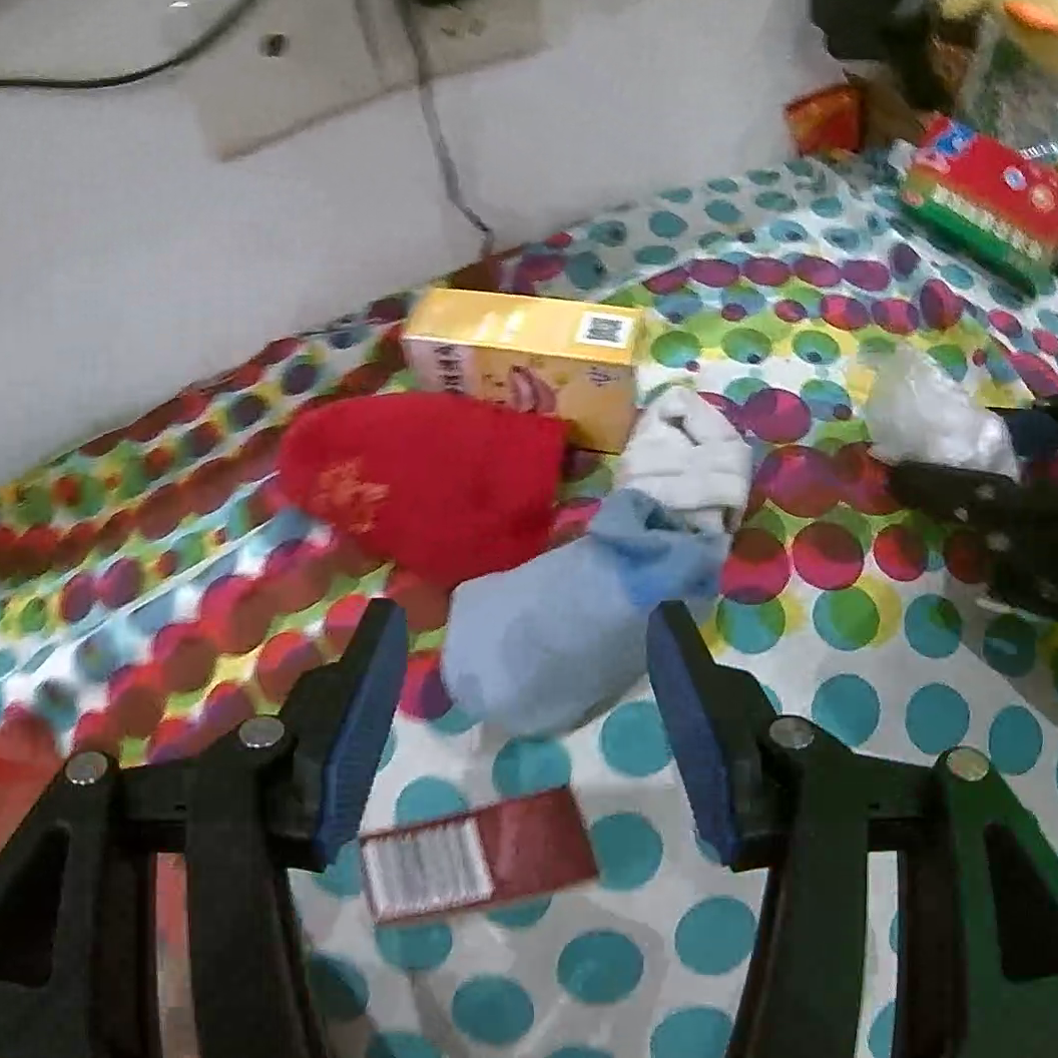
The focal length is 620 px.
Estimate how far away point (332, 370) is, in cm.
30.2
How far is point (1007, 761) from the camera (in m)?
0.135
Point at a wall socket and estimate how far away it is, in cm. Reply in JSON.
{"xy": [322, 43], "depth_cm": 21.8}
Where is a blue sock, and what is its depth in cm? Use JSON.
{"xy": [549, 635], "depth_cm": 14.9}
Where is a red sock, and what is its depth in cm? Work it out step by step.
Location: (444, 486)
Edge pixels: (279, 450), (553, 515)
Apparent size = √((553 − 279)² + (515 − 450)²) = 282 px
True size ≈ 9.9 cm
Distance = focal length × true size ÷ apparent size = 620 × 9.9 ÷ 282 = 21.8 cm
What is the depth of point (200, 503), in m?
0.261
